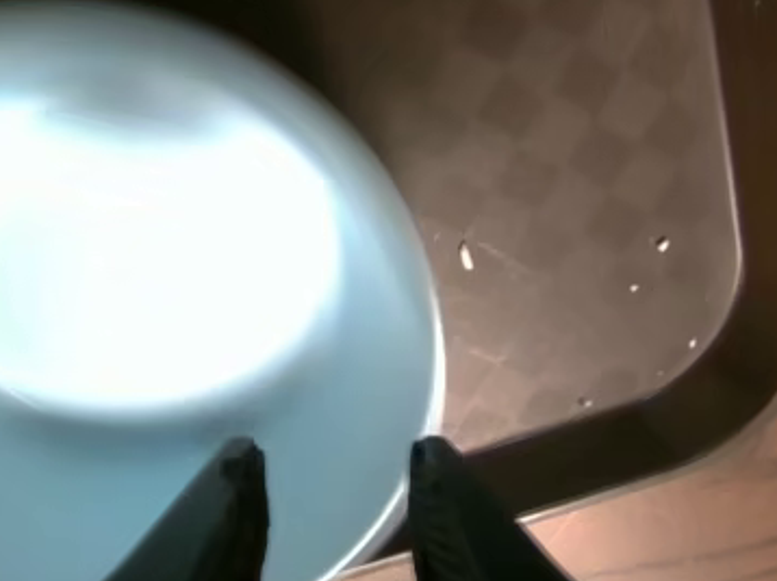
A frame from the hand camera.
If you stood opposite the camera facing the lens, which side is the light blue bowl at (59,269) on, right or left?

right

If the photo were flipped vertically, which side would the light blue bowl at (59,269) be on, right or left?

left

